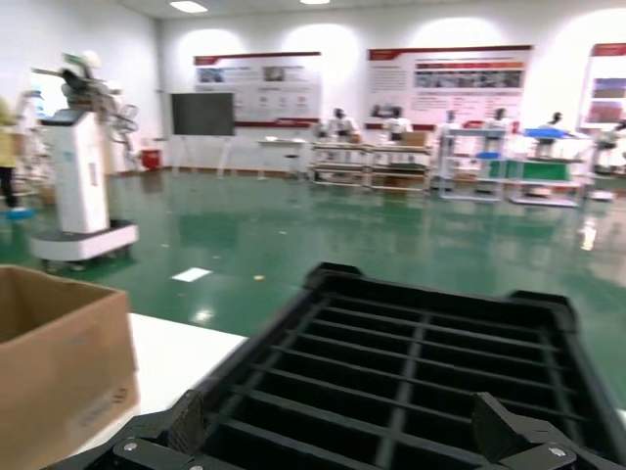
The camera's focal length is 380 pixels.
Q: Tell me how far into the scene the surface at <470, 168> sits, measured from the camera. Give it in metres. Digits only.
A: 6.1
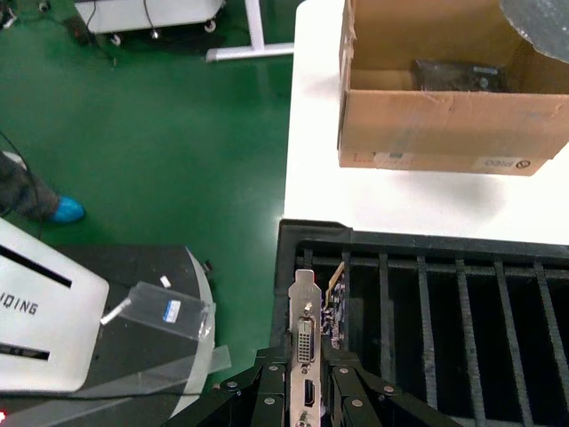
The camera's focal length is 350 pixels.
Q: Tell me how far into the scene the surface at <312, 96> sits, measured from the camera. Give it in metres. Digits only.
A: 0.7
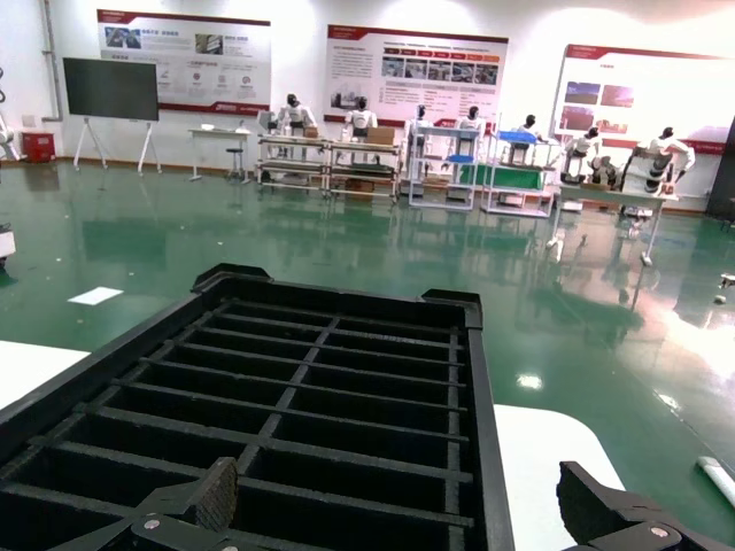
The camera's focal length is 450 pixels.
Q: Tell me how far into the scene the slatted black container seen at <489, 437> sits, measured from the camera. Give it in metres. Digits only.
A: 0.3
